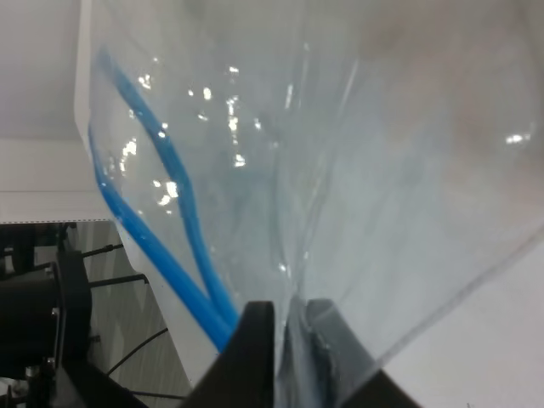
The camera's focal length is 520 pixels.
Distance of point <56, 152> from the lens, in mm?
1483 mm or so.
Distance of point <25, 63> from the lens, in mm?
901 mm or so.
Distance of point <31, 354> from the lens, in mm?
594 mm or so.
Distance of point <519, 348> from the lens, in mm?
91 mm or so.
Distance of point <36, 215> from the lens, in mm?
1785 mm or so.
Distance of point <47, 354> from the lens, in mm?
602 mm or so.
